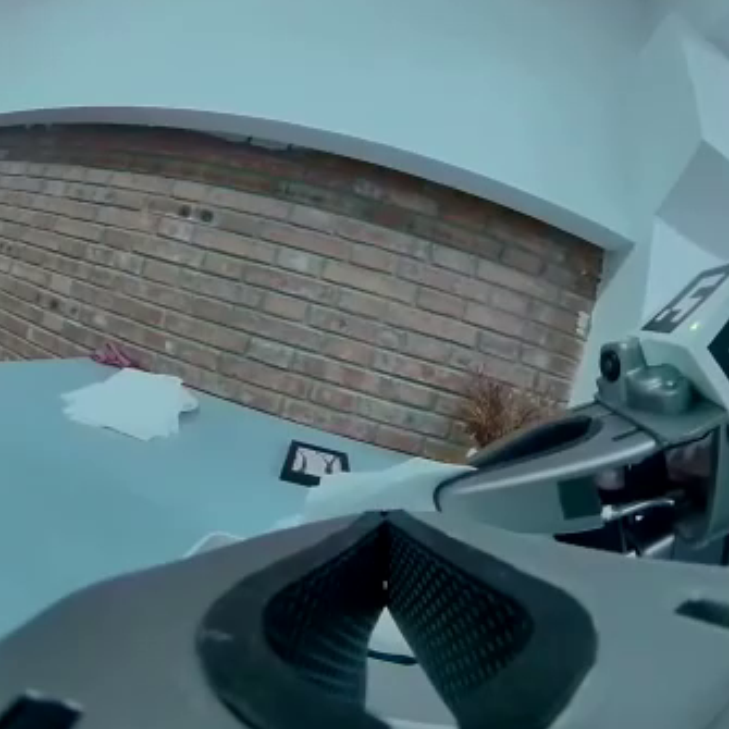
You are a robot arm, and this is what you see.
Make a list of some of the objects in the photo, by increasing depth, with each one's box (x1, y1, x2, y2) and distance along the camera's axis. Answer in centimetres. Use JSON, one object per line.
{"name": "white cloth", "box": [302, 459, 472, 522], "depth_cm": 16.0}
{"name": "white cloth", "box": [63, 370, 198, 440], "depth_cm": 50.8}
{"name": "dried brown plant", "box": [457, 370, 557, 448], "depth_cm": 63.1}

